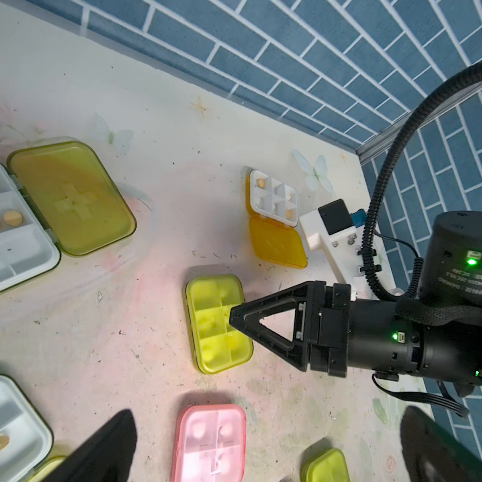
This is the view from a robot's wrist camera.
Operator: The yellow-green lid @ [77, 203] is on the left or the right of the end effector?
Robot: left
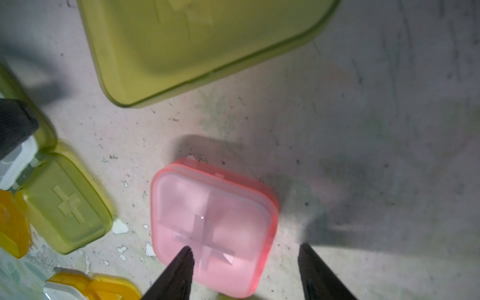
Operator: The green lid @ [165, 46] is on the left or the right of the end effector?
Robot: left
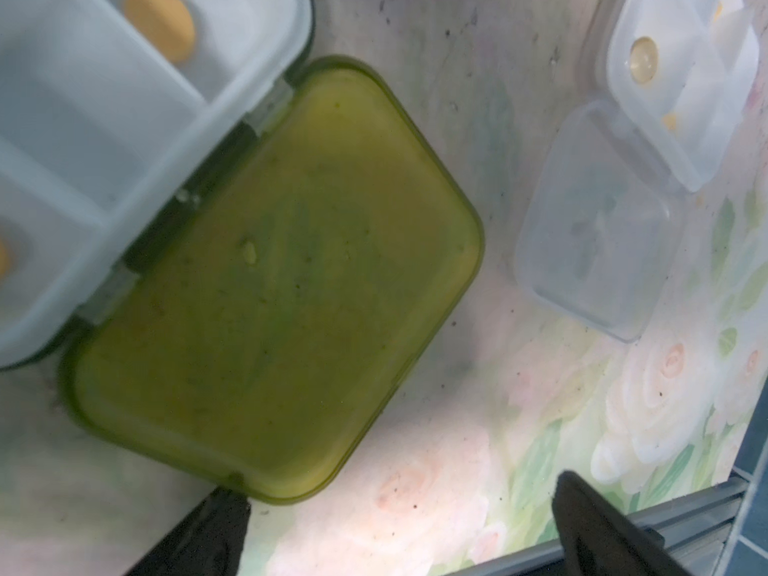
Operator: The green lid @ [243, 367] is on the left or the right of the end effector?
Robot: left
